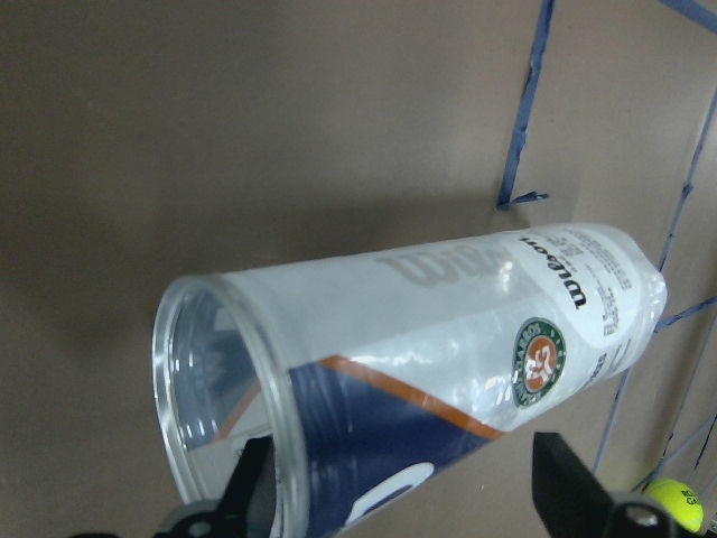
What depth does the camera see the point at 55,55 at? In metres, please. 0.12 metres
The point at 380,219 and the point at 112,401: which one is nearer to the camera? The point at 112,401
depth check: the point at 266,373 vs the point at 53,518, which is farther The point at 53,518
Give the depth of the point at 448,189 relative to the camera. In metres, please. 0.22 metres
